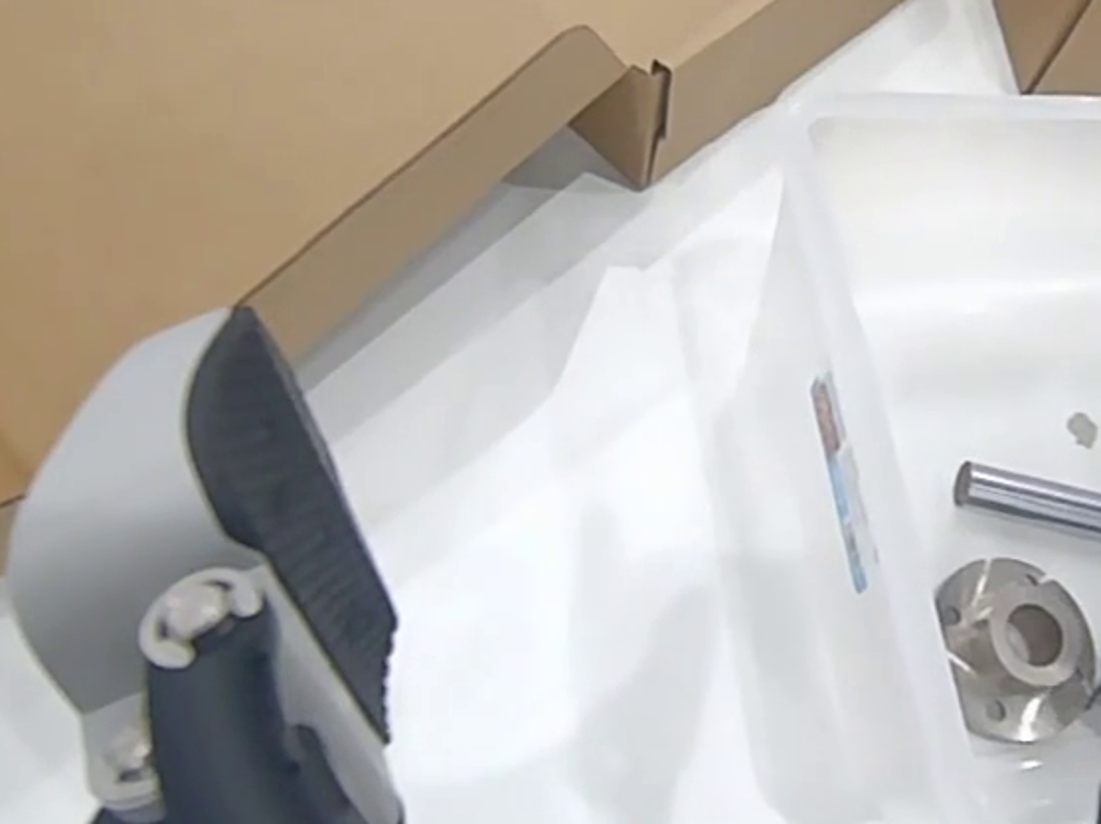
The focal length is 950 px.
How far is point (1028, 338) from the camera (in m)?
0.361
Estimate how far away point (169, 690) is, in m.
0.076
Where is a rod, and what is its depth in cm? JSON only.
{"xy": [1040, 491], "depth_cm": 31.7}
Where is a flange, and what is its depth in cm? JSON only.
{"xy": [1015, 641], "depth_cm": 28.7}
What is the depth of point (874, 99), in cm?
27.2
